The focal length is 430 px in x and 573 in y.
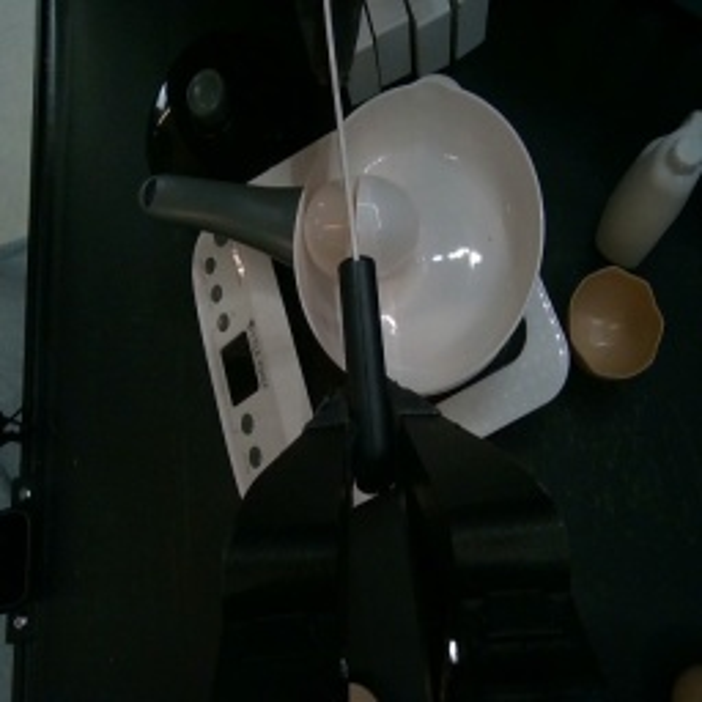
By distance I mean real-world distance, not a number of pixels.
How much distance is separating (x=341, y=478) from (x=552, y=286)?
19.8cm

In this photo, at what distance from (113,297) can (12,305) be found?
81 mm

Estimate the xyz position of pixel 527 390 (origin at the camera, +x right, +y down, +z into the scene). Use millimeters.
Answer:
(84, 15, 207)

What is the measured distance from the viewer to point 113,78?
33.9 cm

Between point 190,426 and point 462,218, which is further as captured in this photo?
point 190,426

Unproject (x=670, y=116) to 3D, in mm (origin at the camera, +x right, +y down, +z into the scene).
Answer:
(187, -103, 251)

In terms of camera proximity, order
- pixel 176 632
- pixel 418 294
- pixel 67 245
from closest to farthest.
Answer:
pixel 418 294 → pixel 176 632 → pixel 67 245

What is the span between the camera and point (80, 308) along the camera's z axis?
0.297m

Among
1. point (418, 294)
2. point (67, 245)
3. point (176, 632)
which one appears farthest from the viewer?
point (67, 245)

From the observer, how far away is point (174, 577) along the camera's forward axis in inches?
9.73

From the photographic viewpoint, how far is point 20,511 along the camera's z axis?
26.3 centimetres

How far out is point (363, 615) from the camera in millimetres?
227

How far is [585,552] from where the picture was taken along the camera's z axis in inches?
8.51

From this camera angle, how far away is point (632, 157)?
0.821ft

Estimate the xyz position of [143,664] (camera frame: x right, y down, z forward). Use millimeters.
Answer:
(-118, 133, 239)

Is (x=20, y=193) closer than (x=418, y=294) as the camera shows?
No

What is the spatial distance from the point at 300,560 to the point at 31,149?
388 mm

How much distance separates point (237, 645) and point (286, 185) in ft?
0.673

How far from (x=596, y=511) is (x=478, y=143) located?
0.496 feet

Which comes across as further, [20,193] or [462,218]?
[20,193]

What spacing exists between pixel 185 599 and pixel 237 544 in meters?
0.205

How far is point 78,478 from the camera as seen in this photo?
270 mm

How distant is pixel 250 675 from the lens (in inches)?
2.59
